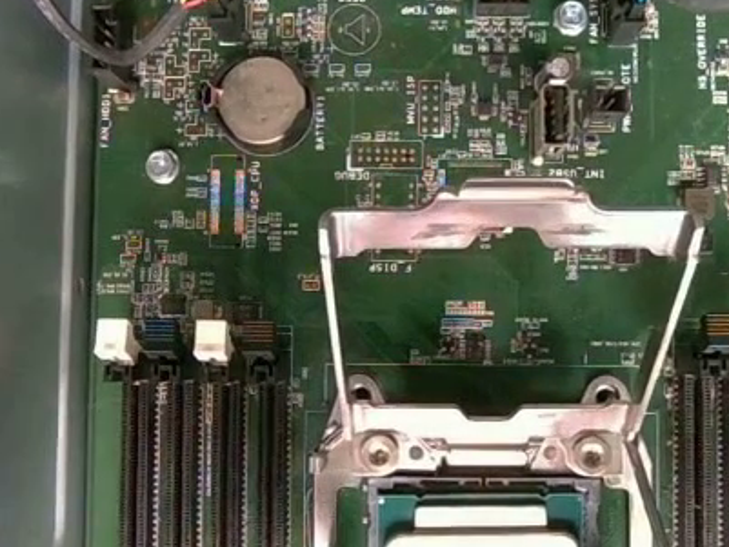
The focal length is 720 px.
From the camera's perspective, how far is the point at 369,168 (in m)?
0.17

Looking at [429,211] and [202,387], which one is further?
[202,387]

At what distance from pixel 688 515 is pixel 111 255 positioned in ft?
0.47

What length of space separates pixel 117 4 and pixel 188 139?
0.04m

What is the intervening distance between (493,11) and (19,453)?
0.459 ft

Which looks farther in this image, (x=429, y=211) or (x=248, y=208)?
(x=248, y=208)

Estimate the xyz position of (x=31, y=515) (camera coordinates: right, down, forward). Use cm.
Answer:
(-6.8, 5.0, 15.0)

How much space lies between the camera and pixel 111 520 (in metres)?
0.16

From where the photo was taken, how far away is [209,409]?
16.2 centimetres

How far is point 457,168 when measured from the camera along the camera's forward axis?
0.17 m

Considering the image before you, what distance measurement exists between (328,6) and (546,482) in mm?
120

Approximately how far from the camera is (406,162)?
0.17 meters

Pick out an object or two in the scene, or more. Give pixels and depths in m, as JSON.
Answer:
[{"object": "cpu cover", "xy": [502, 211], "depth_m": 0.110}]

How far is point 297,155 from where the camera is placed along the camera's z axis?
0.17 m

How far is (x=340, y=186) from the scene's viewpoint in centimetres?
16.8

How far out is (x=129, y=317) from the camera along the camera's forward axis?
0.557 ft

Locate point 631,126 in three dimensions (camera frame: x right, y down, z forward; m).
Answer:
(0.062, -0.034, 0.163)
